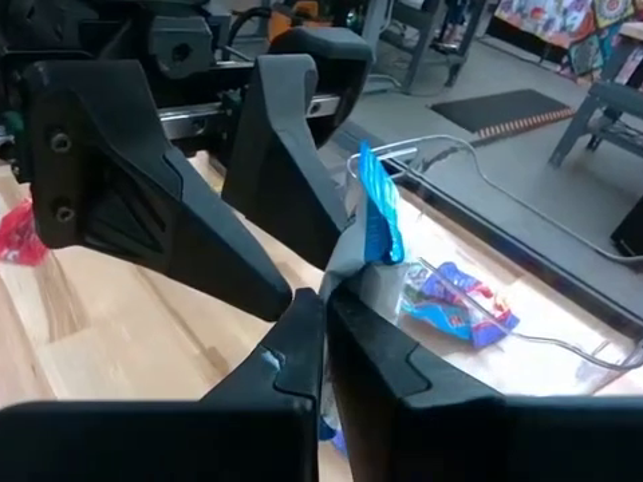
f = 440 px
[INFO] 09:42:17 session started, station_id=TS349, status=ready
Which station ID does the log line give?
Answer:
The log line gives the station ID as TS349.
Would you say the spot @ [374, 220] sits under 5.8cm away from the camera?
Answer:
no
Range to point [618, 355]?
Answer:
42.4cm
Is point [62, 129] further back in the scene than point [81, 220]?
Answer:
no
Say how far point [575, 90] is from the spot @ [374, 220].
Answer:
500.9cm
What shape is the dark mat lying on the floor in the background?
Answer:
The dark mat looks roughly rectangular.
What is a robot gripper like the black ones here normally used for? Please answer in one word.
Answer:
Grasping
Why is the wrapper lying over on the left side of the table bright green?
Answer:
The wrapper on the left is actually red, not green.
